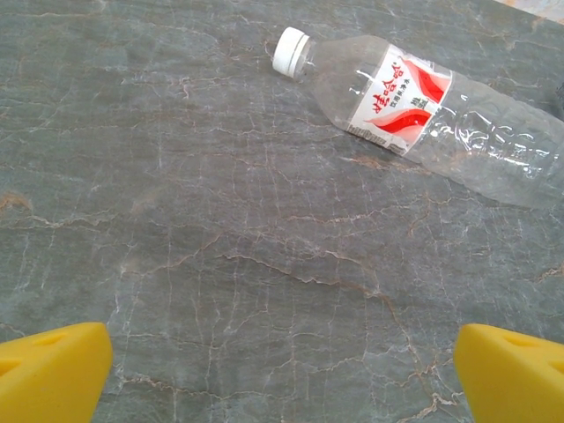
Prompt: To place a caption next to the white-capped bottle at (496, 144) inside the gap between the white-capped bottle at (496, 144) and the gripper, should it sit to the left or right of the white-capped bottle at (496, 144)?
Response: left

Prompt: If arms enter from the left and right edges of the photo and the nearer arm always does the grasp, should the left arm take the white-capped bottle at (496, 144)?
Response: no

